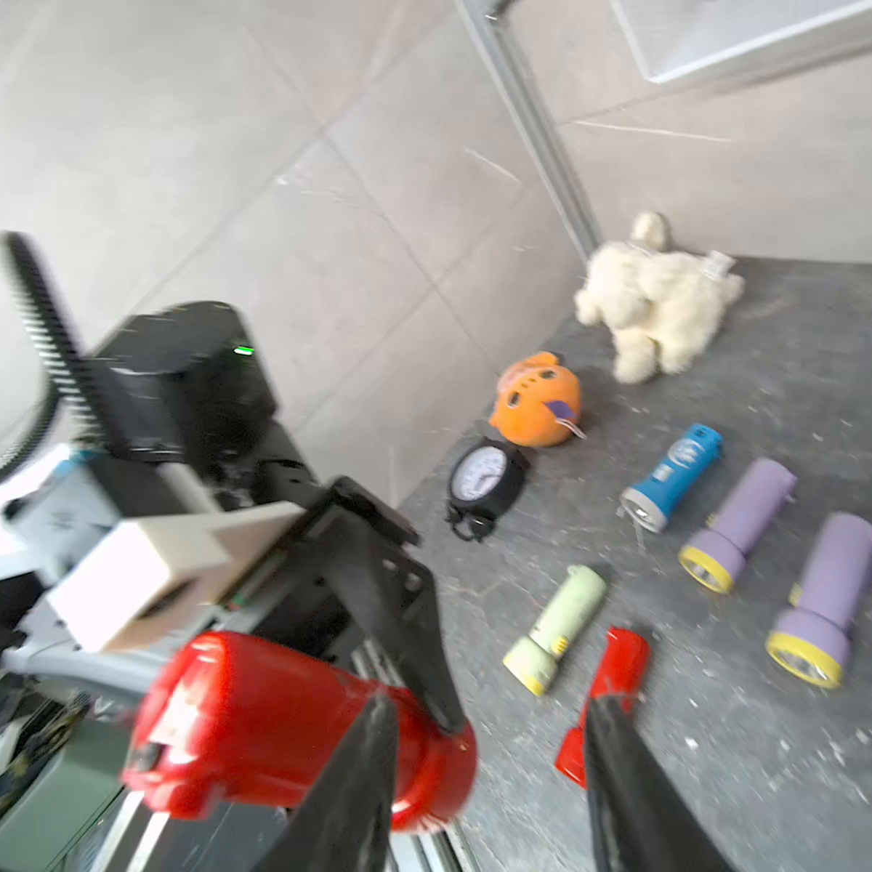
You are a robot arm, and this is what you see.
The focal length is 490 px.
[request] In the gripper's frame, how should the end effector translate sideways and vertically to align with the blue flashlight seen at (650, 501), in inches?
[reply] right: 5.8 inches / down: 7.1 inches
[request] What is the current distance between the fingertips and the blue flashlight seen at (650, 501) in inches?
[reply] ~16.4 inches
